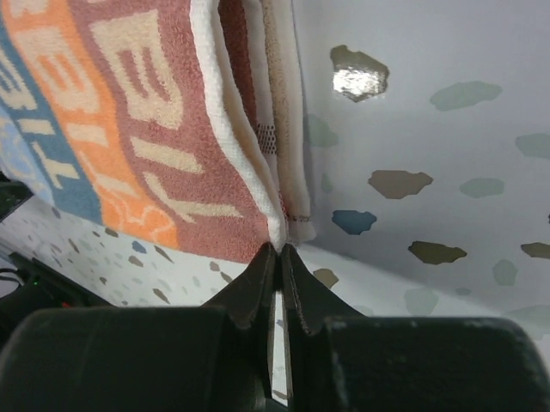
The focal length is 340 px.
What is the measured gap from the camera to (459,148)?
0.324 ft

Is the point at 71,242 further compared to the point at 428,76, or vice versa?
the point at 71,242

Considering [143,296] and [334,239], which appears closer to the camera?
[334,239]

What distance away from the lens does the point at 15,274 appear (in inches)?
19.91

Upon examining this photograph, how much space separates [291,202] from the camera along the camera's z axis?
5.36 inches

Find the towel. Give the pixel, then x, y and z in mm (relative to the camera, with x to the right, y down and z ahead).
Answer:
(129, 129), at (-66, -36, 145)

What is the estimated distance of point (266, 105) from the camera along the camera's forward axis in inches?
4.44

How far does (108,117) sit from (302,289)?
11.9 cm

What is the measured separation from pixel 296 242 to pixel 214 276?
3.55 inches

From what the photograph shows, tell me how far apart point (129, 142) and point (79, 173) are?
0.070 m

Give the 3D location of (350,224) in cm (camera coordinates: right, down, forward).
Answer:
(2.8, 0.5, 13.7)

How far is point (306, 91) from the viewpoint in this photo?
11.4cm

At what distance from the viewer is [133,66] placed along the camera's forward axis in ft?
0.399

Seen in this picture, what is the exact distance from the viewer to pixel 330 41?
10.1 cm

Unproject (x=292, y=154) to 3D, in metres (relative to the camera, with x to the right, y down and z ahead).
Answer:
(0.004, -0.021, 0.123)

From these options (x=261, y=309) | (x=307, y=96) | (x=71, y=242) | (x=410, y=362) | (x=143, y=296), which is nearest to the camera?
(x=410, y=362)

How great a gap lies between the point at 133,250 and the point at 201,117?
0.627 ft

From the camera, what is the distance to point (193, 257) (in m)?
0.224
